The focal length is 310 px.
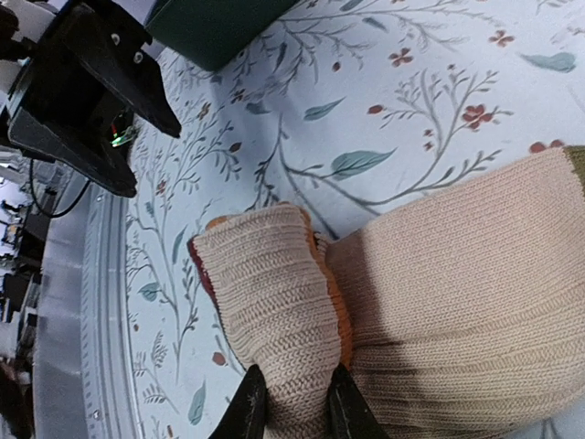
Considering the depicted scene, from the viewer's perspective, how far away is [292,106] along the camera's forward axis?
18.3 cm

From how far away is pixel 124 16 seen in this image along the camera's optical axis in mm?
137

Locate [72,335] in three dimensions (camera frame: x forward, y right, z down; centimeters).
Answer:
(30.6, -28.0, 14.9)

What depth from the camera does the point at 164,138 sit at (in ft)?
0.972

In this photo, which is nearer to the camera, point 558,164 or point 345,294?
point 558,164

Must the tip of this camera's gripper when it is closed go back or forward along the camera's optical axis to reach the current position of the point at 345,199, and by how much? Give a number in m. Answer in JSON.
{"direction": "forward", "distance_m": 0.043}

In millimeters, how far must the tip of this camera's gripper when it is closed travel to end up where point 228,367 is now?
65

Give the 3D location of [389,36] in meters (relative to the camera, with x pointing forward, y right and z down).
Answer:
(0.154, 0.056, -0.105)

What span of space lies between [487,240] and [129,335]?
0.248m

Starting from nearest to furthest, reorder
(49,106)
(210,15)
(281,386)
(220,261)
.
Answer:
(281,386) < (220,261) < (49,106) < (210,15)

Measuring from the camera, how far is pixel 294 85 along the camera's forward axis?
0.190m

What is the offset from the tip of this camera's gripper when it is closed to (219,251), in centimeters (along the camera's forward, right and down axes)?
(0.3, -2.5, -4.2)

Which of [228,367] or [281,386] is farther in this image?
[228,367]

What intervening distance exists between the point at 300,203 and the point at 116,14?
0.501 feet

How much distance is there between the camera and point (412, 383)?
89 millimetres

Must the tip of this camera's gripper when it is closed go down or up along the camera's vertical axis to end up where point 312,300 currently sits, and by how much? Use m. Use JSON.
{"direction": "up", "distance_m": 0.028}

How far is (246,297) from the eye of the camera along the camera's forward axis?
0.089m

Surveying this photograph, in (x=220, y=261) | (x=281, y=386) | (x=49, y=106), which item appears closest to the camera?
(x=281, y=386)

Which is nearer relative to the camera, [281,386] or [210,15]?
[281,386]

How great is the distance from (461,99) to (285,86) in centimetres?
11.7

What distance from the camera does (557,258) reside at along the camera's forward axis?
0.072 meters

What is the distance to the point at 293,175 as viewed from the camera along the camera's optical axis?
0.161m

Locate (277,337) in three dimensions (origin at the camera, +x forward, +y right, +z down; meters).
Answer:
(0.081, -0.005, 0.033)

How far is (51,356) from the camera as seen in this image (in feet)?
1.190

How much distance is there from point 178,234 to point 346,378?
0.167m

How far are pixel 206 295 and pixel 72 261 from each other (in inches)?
14.35
